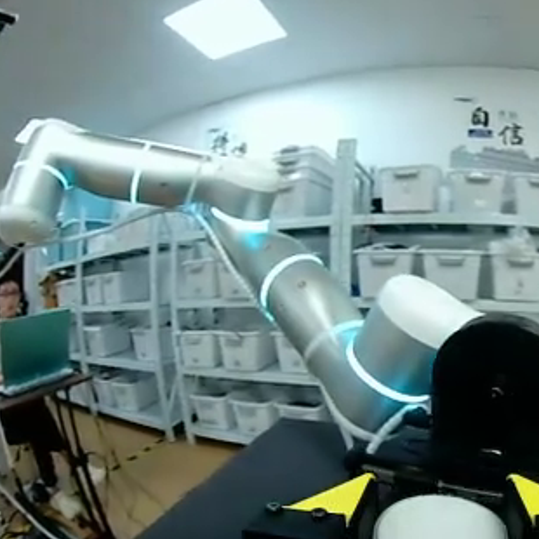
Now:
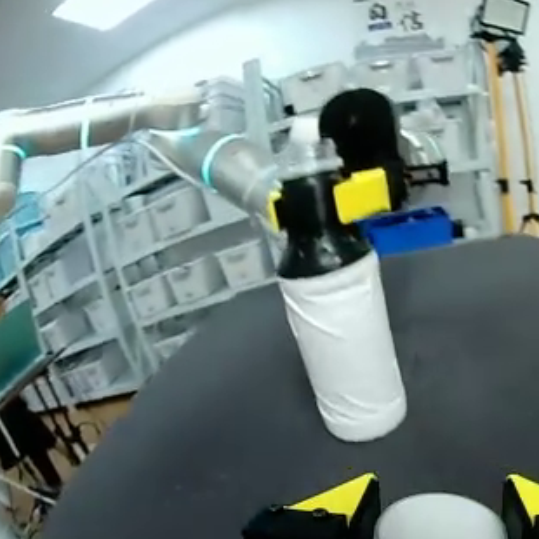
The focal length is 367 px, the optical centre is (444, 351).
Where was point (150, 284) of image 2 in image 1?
[201, 336]
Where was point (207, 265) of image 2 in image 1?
[262, 341]
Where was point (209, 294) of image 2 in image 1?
[257, 370]
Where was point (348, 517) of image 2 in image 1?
on the gripper
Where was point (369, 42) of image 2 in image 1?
[467, 149]
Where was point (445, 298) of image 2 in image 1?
out of view
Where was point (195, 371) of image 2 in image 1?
out of view
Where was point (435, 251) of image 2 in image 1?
hidden
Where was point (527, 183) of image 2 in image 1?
out of view
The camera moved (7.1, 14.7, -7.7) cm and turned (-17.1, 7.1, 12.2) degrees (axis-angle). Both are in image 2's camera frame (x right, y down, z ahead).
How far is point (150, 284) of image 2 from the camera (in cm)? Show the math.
Match in image 1: (201, 336)
Lens distortion: too large to triangulate
Depth ≈ 159.8 cm
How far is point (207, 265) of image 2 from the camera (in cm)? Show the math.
Match in image 1: (262, 341)
Lens distortion: too large to triangulate
Depth ≈ 162.6 cm
